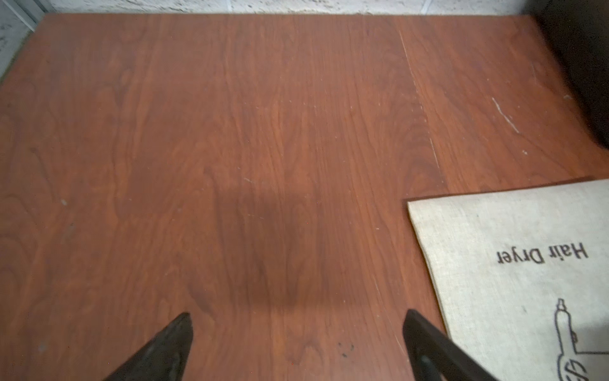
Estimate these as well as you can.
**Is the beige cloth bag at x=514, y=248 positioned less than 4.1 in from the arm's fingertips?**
No

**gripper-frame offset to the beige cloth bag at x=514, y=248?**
7.9 in right / 1.7 in down / 3.7 in forward

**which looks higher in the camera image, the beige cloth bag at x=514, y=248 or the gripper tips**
The beige cloth bag at x=514, y=248

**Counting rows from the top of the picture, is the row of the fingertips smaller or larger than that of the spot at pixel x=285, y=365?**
Smaller

